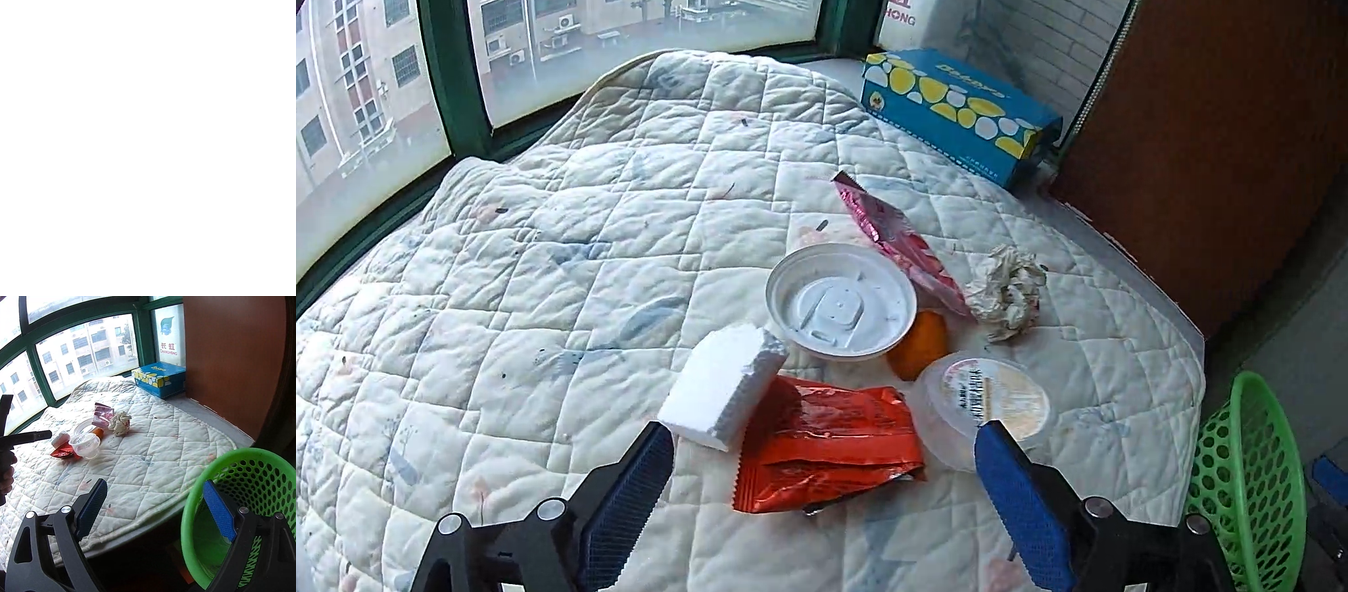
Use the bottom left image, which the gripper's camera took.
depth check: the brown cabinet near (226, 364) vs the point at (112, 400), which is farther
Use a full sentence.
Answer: Comparing how far the brown cabinet near (226, 364) and the point at (112, 400) are from the camera, the farther is the point at (112, 400).
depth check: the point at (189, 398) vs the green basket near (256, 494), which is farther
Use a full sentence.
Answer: Comparing how far the point at (189, 398) and the green basket near (256, 494) are from the camera, the farther is the point at (189, 398).
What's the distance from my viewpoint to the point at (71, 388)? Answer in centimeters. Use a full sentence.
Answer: The camera is separated from the point at (71, 388) by 67.5 centimeters.
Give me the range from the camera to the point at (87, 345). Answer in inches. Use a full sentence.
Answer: The range from the camera to the point at (87, 345) is 22.3 inches.
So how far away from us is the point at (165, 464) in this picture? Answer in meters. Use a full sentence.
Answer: The range from the camera to the point at (165, 464) is 0.291 meters.
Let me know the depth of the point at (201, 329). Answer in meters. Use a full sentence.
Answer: From the lens, the point at (201, 329) is about 0.261 meters away.
